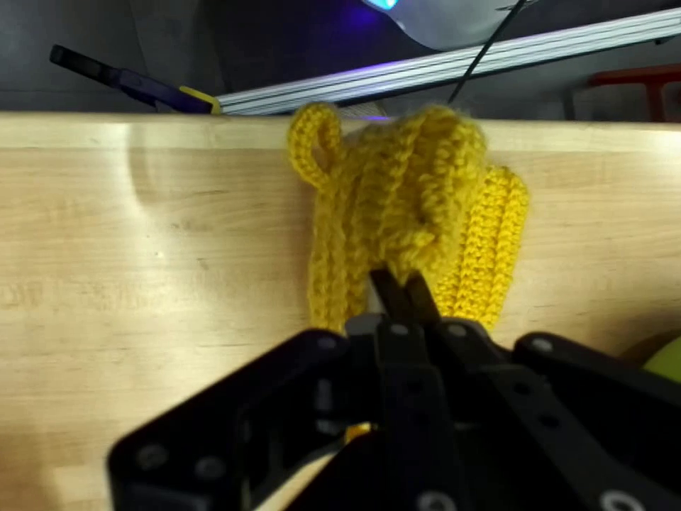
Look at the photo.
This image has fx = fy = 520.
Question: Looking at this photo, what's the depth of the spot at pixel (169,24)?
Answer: 46.8 centimetres

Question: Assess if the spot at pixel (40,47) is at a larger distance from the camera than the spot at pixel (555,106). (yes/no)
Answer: No

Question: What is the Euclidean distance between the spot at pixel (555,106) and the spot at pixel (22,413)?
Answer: 141.0 centimetres

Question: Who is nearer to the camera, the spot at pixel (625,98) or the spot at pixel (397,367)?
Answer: The spot at pixel (397,367)

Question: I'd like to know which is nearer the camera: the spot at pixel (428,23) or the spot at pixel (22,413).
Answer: The spot at pixel (22,413)

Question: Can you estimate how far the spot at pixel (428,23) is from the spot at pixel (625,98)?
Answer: 117.2 centimetres

